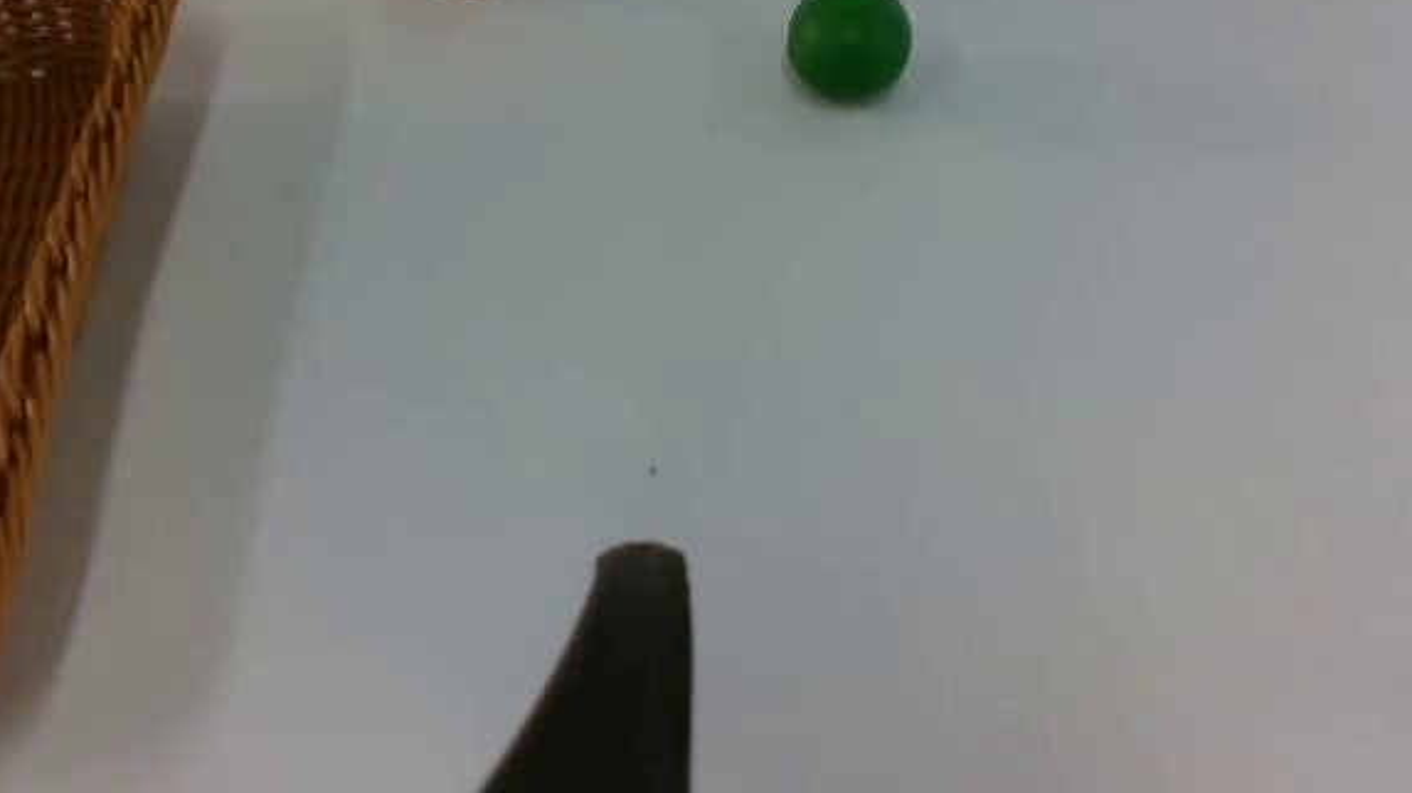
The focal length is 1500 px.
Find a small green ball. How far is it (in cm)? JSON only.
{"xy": [846, 40], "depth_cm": 51.4}
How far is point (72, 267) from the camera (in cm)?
42.5
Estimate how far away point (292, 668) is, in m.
0.403
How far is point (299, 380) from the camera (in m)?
0.465
